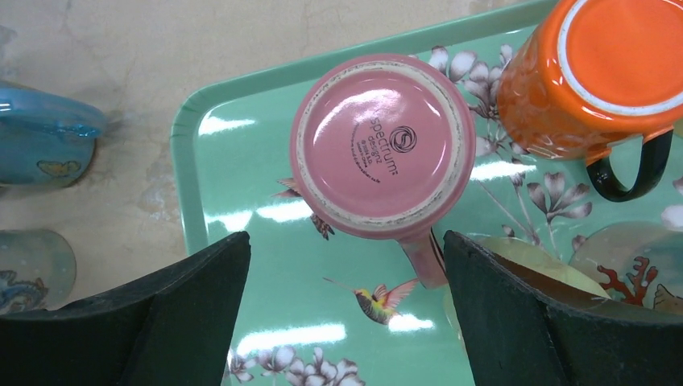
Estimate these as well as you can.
Any idea how far point <366, 248> is from point <163, 30>?
[1] 55.1 cm [2] 26.5 cm
2
Check the photo: how much farther is point <366, 248> than point <107, 358>?
[1] 72.9 cm [2] 31.9 cm [3] 21.1 cm [4] 48.2 cm
3
Of point <106, 230> and point <99, 331>, which is a longer way from the camera?
[1] point <99, 331> [2] point <106, 230>
2
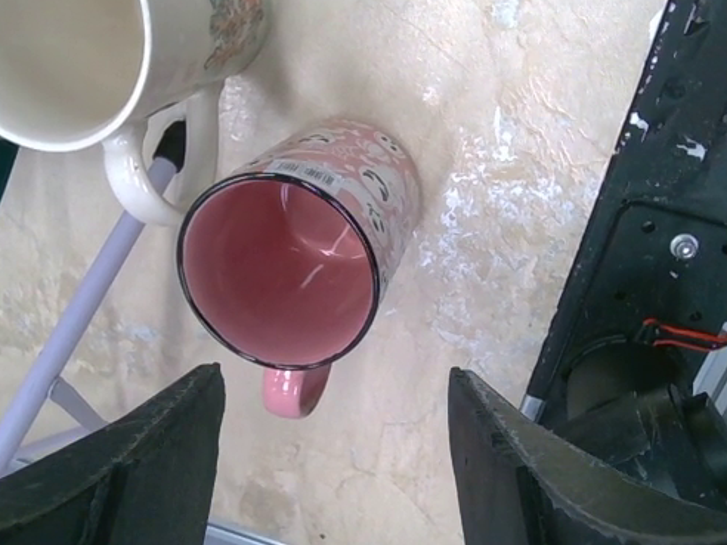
Any idea how far point <540, 104> is from point <213, 287>?
[1] 18.3 cm [2] 28.3 cm
1
Check the photo: how much farther is point <500, 309> than point <540, 104>?
[1] 2.6 cm [2] 1.4 cm [3] 4.9 cm
3
Of point <538, 226> and point <76, 259>, which is a longer way from the camera?
[1] point <538, 226> [2] point <76, 259>
2
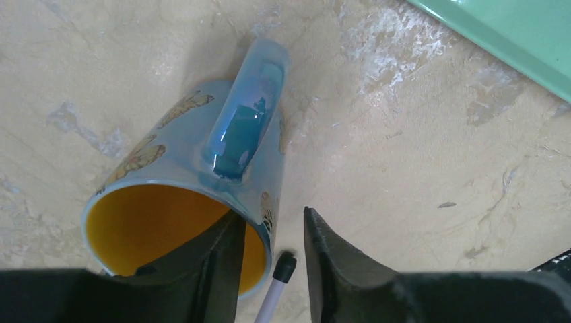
Any idea how far point <429, 176> is from point <112, 47>?
[1] 12.4 cm [2] 25.3 cm [3] 36.1 cm [4] 17.8 cm
2
Check the photo: how much farther is point <112, 47> than point <231, 204>?
[1] 8.1 cm [2] 24.4 cm [3] 14.1 cm
1
Of point <304, 70> and point <429, 176>, which is a longer way from the camera?
[1] point <304, 70> [2] point <429, 176>
2
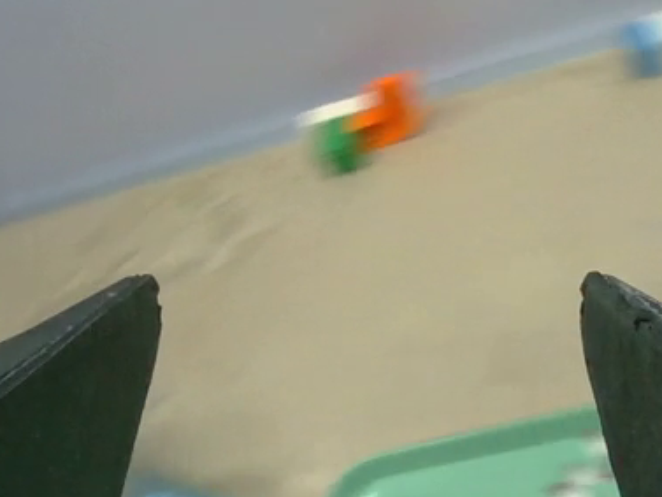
Any idea how far point <259, 85> is from point <144, 39>?
[1] 6.6 cm [2] 11.1 cm
2
Of point <204, 311> and point <520, 239>, which is a longer way from the camera?
[1] point <204, 311> [2] point <520, 239>
1
